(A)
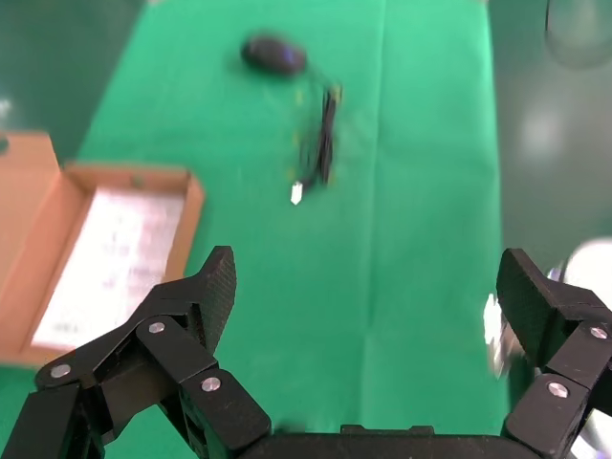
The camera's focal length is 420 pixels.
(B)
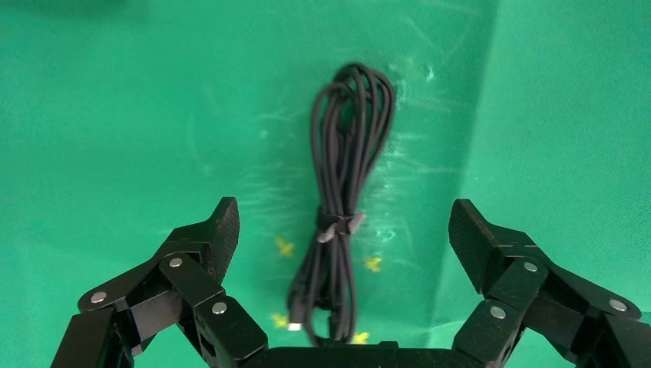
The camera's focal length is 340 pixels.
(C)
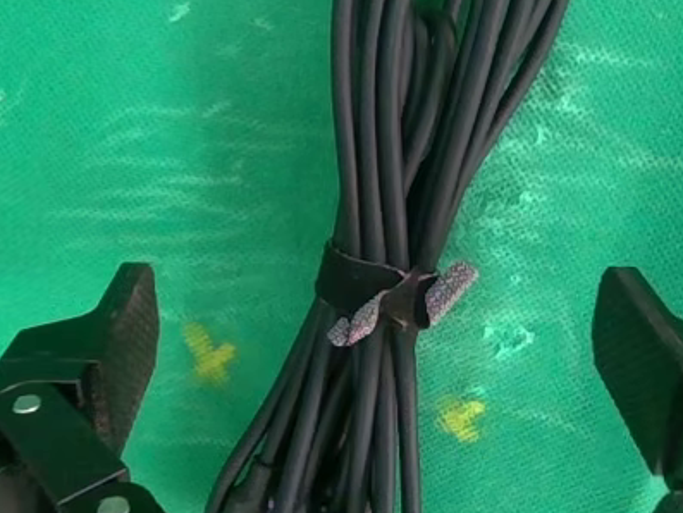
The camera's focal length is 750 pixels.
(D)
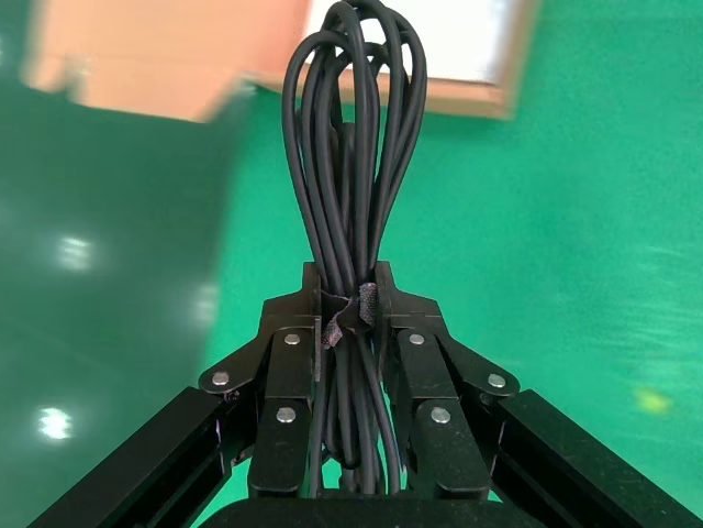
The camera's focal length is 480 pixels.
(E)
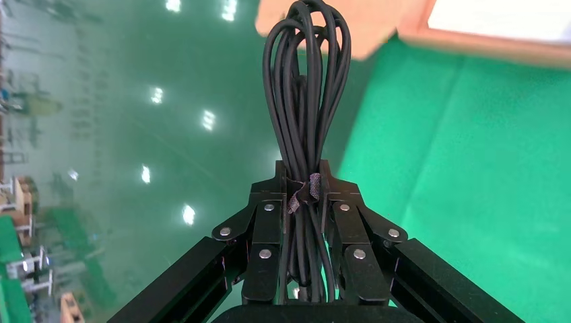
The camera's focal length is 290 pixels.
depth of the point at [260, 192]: 139 millimeters.
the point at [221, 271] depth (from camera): 100 millimeters.
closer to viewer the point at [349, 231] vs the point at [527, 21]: The point at [349, 231].
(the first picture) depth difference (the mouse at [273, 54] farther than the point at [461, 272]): 149 millimeters.
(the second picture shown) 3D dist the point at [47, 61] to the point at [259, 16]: 151 millimeters.
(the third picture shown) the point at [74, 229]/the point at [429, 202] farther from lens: The point at [74, 229].
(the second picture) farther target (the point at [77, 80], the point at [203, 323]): The point at [77, 80].
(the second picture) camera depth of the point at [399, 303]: 238 millimeters.
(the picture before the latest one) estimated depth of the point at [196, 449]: 92 millimeters.
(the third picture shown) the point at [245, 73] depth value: 163 millimeters.
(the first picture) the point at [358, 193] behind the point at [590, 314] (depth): 400 millimeters.
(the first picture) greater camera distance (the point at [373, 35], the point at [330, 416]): The point at [373, 35].
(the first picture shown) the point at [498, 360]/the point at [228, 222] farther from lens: The point at [228, 222].
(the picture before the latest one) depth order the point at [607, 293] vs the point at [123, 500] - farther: The point at [607, 293].
